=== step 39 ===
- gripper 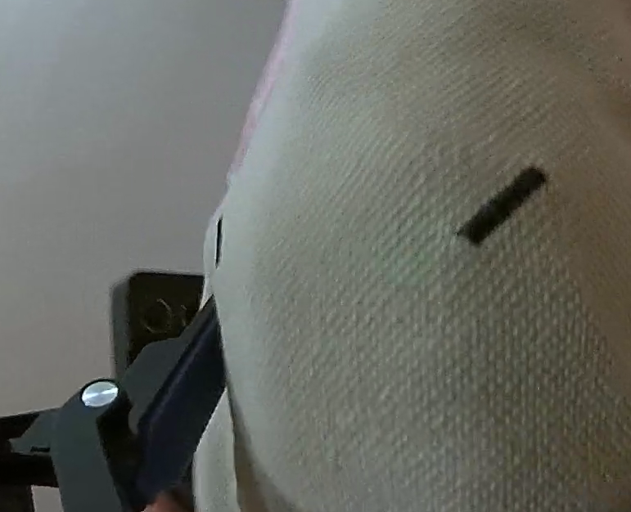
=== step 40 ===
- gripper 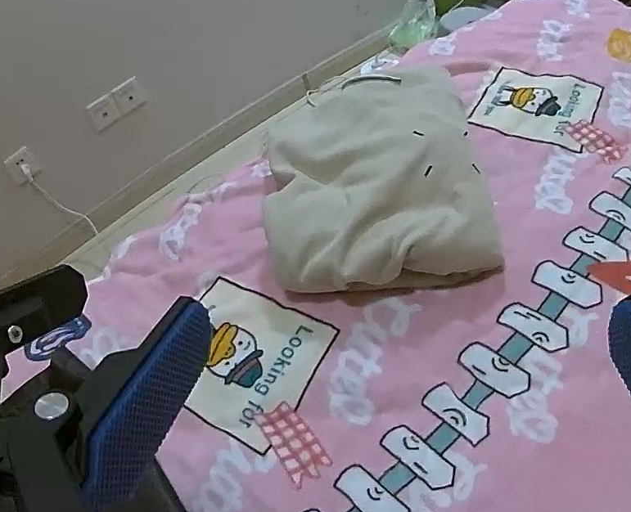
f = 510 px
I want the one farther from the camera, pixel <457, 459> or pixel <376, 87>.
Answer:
pixel <376, 87>
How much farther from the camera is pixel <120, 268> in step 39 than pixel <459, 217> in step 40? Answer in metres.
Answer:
1.05
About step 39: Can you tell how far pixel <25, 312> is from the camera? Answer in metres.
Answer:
1.42
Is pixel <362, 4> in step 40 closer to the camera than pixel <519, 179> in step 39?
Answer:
No.
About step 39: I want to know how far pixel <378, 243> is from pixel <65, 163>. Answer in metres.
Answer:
1.64
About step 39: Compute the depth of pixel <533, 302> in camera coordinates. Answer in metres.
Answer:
0.07
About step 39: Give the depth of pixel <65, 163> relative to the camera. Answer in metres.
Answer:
1.47
